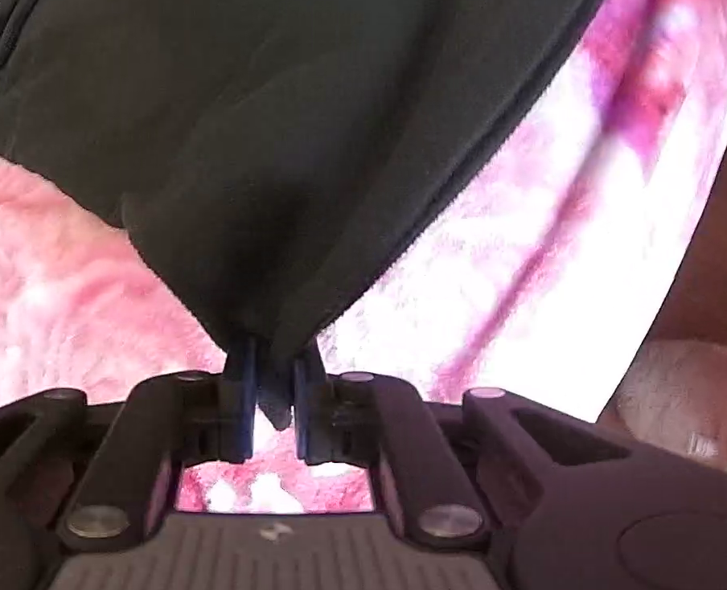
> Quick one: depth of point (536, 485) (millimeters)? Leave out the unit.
72
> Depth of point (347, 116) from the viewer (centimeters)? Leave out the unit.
19.8
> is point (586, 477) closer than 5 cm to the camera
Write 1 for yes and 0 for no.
0
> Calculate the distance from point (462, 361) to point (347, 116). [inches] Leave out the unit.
3.6
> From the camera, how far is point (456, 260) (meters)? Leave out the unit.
0.194
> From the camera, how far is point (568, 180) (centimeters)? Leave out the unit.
18.6
